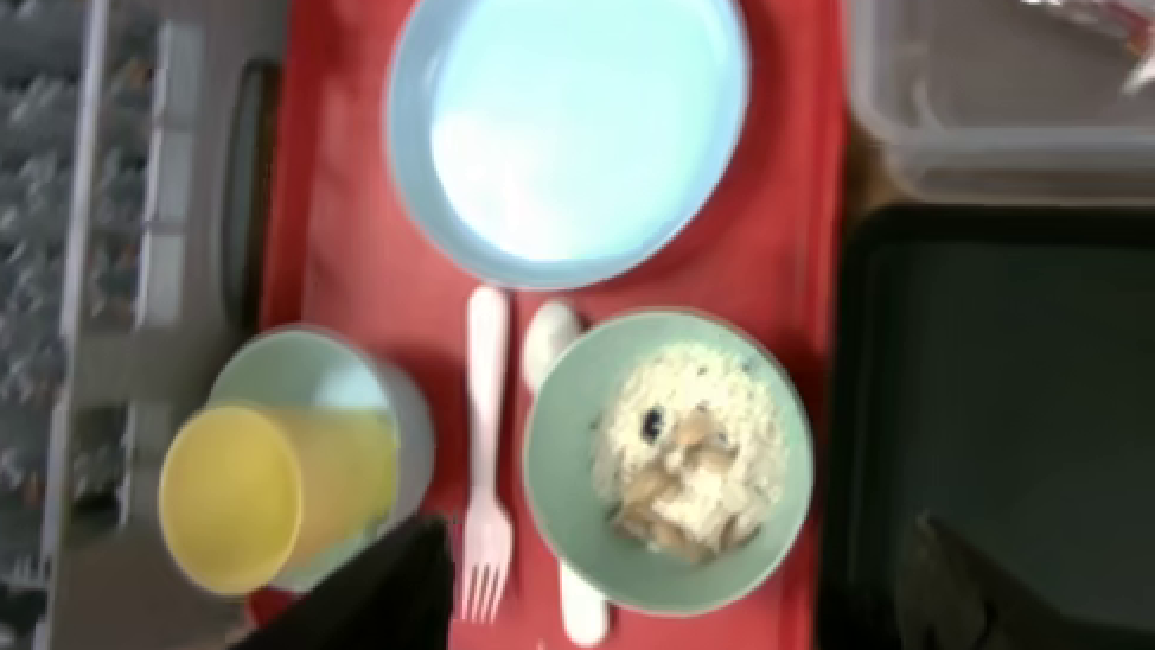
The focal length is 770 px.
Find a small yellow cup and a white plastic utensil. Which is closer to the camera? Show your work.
Small yellow cup: pixel (304, 478), depth ≈ 30.5 cm
White plastic utensil: pixel (487, 525), depth ≈ 36.7 cm
Compare the depths: 30.5 < 36.7
Closer: small yellow cup
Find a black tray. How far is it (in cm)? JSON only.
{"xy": [1137, 385], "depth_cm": 29.6}
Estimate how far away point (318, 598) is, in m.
0.07
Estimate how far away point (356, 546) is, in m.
0.34
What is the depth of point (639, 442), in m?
0.34
